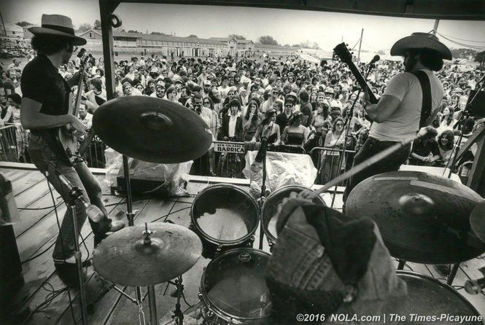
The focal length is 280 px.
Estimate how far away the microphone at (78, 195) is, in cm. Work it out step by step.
Edges: (61, 174), (100, 221)
True size across the view: about 33.1 cm
Size in the image = sqrt((100 - 61)^2 + (221 - 174)^2) = 61 px
Distance from the camera = focal length * true size / size in the image = 280 * 33.1 / 61 = 151.9 cm
